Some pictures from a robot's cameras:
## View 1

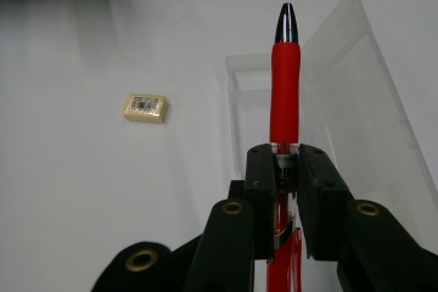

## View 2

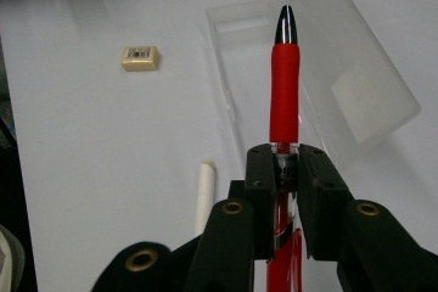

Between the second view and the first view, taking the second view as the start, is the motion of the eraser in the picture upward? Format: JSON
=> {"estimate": "no"}
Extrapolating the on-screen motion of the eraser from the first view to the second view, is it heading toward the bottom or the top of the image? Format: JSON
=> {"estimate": "the top"}
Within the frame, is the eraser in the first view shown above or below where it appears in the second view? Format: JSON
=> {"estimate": "below"}
